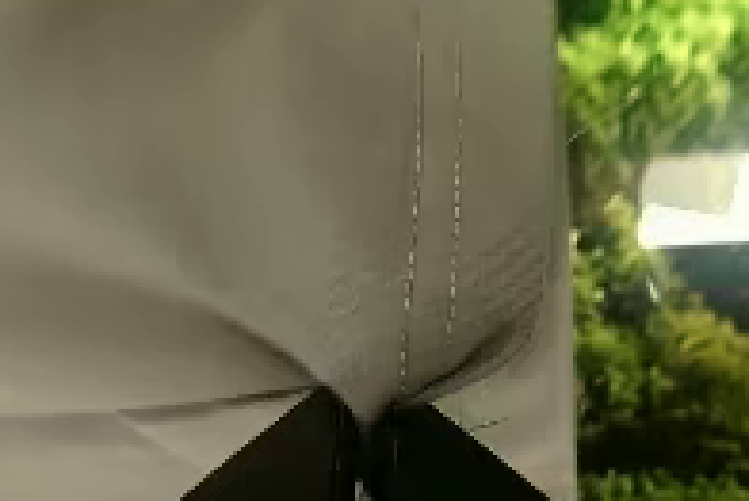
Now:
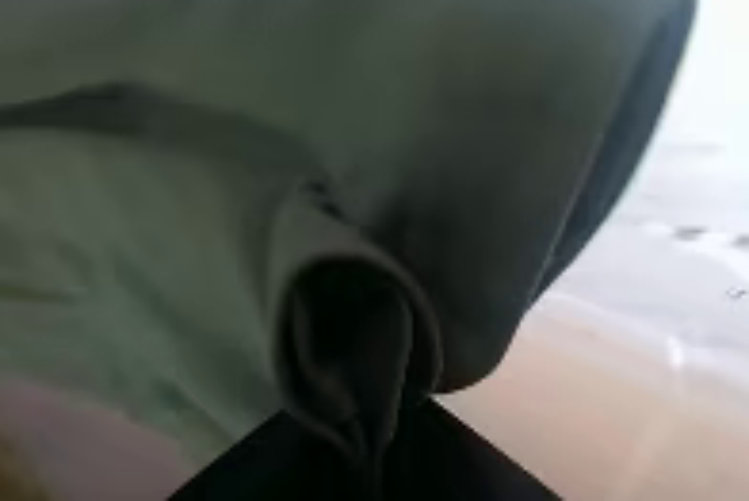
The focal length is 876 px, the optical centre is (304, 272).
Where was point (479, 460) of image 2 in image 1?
on the gripper
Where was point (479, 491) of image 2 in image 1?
on the gripper
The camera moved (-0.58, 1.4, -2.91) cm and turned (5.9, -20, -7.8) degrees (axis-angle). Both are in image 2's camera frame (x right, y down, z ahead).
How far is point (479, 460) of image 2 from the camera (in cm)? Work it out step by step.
Same point in image 1: it moves with the camera, so can't triangulate
Depth ~ 12.6 cm
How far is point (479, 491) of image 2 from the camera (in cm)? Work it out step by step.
Same point in image 1: it moves with the camera, so can't triangulate
Depth ~ 11.5 cm
